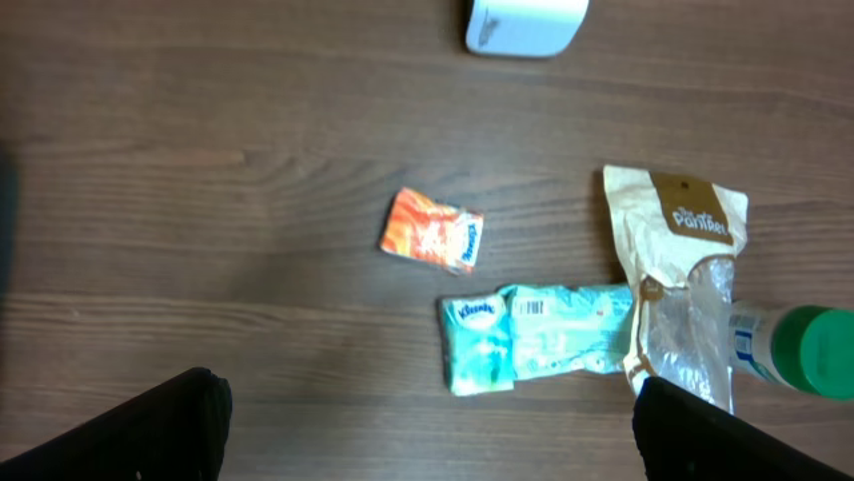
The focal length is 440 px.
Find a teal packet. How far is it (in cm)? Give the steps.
Location: (478, 342)
Edge pixels: (474, 298), (481, 392)
Apparent span = sqrt((481 - 474)^2 + (392 - 298)^2) = 94 px
True span ≈ 7.3 cm
Depth = focal length * true span / apparent span = 440 * 7.3 / 94 = 34.2 cm
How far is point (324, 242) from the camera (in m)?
0.36
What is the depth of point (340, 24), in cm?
37.0
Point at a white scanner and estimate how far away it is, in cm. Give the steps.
Location: (517, 27)
Edge pixels: (469, 28), (577, 28)
Apparent span = 577 - 469 = 108 px
True span ≈ 8.7 cm
Depth = focal length * true span / apparent span = 440 * 8.7 / 108 = 35.4 cm
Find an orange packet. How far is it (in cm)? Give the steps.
Location: (434, 231)
Edge pixels: (388, 217), (478, 247)
Apparent span = sqrt((478 - 388)^2 + (247 - 217)^2) = 95 px
True span ≈ 7.4 cm
Depth = focal length * true span / apparent span = 440 * 7.4 / 95 = 34.3 cm
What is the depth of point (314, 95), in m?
0.36
